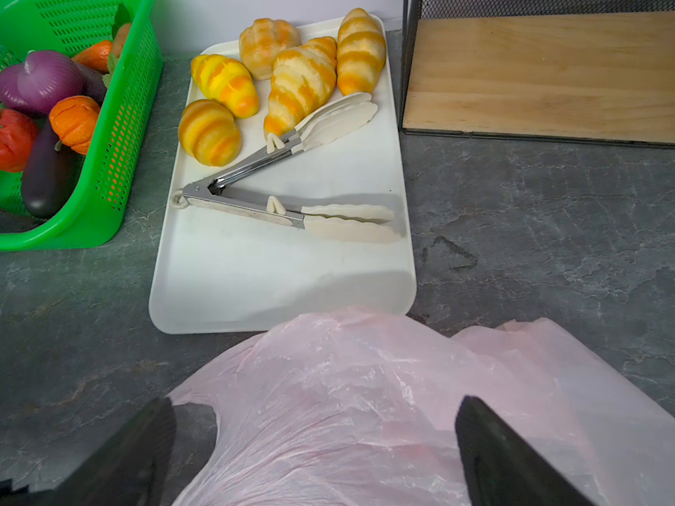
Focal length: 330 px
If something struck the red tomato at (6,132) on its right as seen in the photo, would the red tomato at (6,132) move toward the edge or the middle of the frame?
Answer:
the edge
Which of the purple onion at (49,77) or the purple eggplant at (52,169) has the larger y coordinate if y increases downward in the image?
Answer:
the purple eggplant
